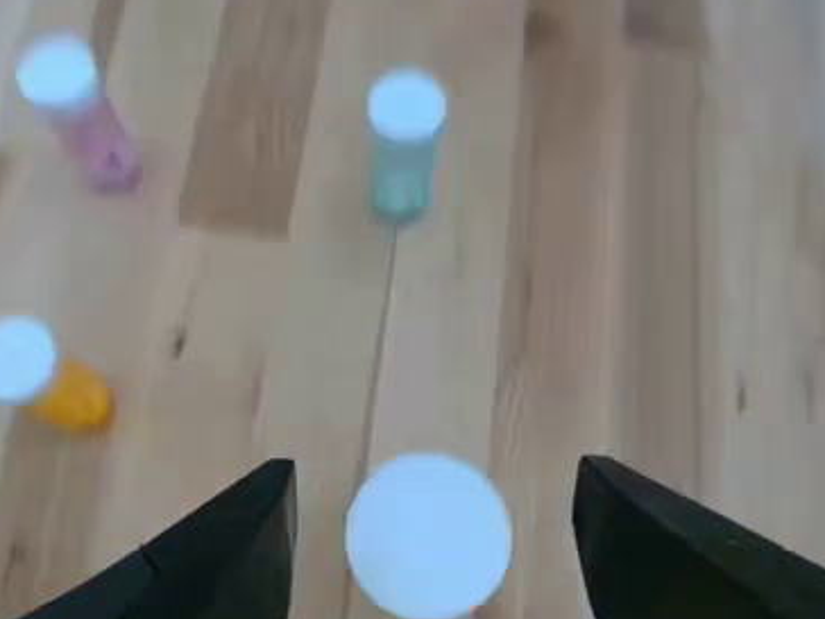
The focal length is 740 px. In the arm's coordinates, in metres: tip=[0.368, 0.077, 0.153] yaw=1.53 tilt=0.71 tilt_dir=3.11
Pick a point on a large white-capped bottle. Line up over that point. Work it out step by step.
Large white-capped bottle: pixel (427, 536)
Going straight down, the gripper lands at: (414, 552)
Error right in the image ≈ 0.003 m
Error up in the image ≈ 0.004 m
Image right, in the arm's axes = (cos(yaw), sin(yaw)) = (cos(1.53), sin(1.53)) = (0.041, 0.999)
Image up, in the arm's axes = (-sin(yaw), cos(yaw)) = (-0.999, 0.041)
Move = error right * image right + error up * image up = 0.003 * (0.041, 0.999) + 0.004 * (-0.999, 0.041) = (-0.004, 0.003) m
Goal = tip + move = (0.368, 0.077) + (-0.004, 0.003) = (0.364, 0.080) m
Distance to move = sqrt((-0.004)^2 + 0.003^2) = 0.005 m
Lined up already (within 0.02 m)? 0.005 < 0.02, so yes
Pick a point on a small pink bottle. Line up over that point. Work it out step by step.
Small pink bottle: pixel (78, 107)
Going straight down, the gripper lands at: (414, 552)
Error right in the image ≈ -0.110 m
Error up in the image ≈ 0.145 m
Image right, in the arm's axes = (cos(yaw), sin(yaw)) = (cos(1.53), sin(1.53)) = (0.041, 0.999)
Image up, in the arm's axes = (-sin(yaw), cos(yaw)) = (-0.999, 0.041)
Move = error right * image right + error up * image up = -0.110 * (0.041, 0.999) + 0.145 * (-0.999, 0.041) = (-0.149, -0.104) m
Goal = tip + move = (0.368, 0.077) + (-0.149, -0.104) = (0.219, -0.027) m
Distance to move = sqrt((-0.149)^2 + (-0.104)^2) = 0.182 m
Lined up already (within 0.02 m)? 0.182 >= 0.02, so no
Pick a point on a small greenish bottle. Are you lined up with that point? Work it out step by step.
Small greenish bottle: pixel (406, 143)
Going straight down, the gripper lands at: (414, 552)
Error right in the image ≈ 0.000 m
Error up in the image ≈ 0.131 m
Image right, in the arm's axes = (cos(yaw), sin(yaw)) = (cos(1.53), sin(1.53)) = (0.041, 0.999)
Image up, in the arm's axes = (-sin(yaw), cos(yaw)) = (-0.999, 0.041)
Move = error right * image right + error up * image up = 0.000 * (0.041, 0.999) + 0.131 * (-0.999, 0.041) = (-0.131, 0.005) m
Goal = tip + move = (0.368, 0.077) + (-0.131, 0.005) = (0.237, 0.082) m
Distance to move = sqrt((-0.131)^2 + 0.005^2) = 0.131 m
Lined up (within 0.02 m)? 0.131 >= 0.02, so no
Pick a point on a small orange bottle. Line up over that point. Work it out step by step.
Small orange bottle: pixel (35, 377)
Going straight down, the gripper lands at: (414, 552)
Error right in the image ≈ -0.110 m
Error up in the image ≈ 0.050 m
Image right, in the arm's axes = (cos(yaw), sin(yaw)) = (cos(1.53), sin(1.53)) = (0.041, 0.999)
Image up, in the arm's axes = (-sin(yaw), cos(yaw)) = (-0.999, 0.041)
Move = error right * image right + error up * image up = -0.110 * (0.041, 0.999) + 0.050 * (-0.999, 0.041) = (-0.054, -0.108) m
Goal = tip + move = (0.368, 0.077) + (-0.054, -0.108) = (0.314, -0.031) m
Distance to move = sqrt((-0.054)^2 + (-0.108)^2) = 0.121 m
Lined up already (within 0.02 m)? 0.121 >= 0.02, so no
